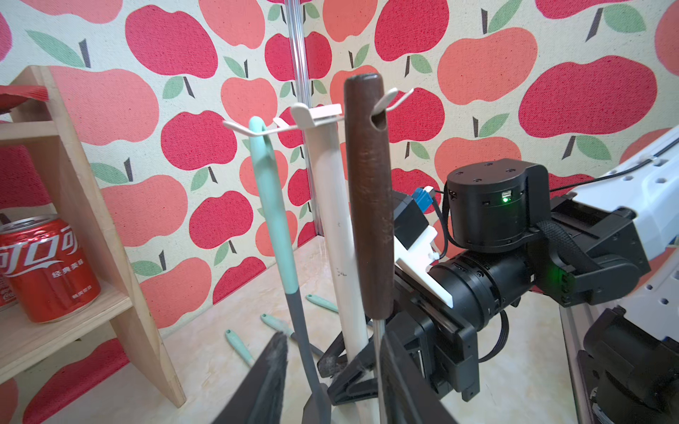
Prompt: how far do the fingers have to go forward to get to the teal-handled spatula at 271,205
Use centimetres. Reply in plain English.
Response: Looking down the gripper's axis, the fingertips are behind the teal-handled spatula at 271,205 by 6.3 centimetres.

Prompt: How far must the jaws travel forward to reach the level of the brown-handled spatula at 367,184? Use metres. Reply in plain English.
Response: Ignoring sideways offset, the brown-handled spatula at 367,184 is ahead of the fingertips along the tool axis by 0.029 metres.

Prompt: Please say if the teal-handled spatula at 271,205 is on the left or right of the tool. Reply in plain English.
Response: To grasp the teal-handled spatula at 271,205, the jaws have to slide left.

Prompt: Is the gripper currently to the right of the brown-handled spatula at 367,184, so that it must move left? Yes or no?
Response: No.

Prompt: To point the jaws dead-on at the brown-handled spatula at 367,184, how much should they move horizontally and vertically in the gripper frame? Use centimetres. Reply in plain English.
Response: In the end effector's frame, pointing the fingers straight at the brown-handled spatula at 367,184 calls for a shift of 1.3 centimetres to the right and 5.2 centimetres up.

